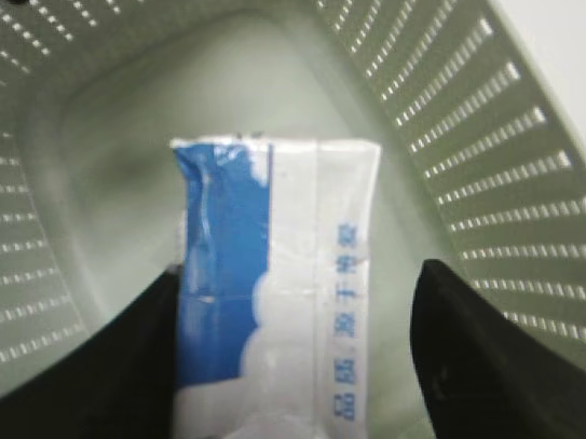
[INFO] true distance the spot at (177, 301) to the spot at (351, 261) (centimetres): 3.5
[INFO] the spot at (108, 382)/the spot at (98, 246) closer to camera: spot at (108, 382)
[INFO] range to the spot at (177, 301) (centimetres): 10.5
[INFO] the spot at (544, 19) camera distance (centimetres): 26.4
[INFO] the spot at (544, 19) to the spot at (140, 319) dist (centimetres): 25.9
[INFO] depth at the spot at (140, 319) (centimetres): 9.5
[INFO] which farther the spot at (187, 52) vs the spot at (351, 261): spot at (187, 52)
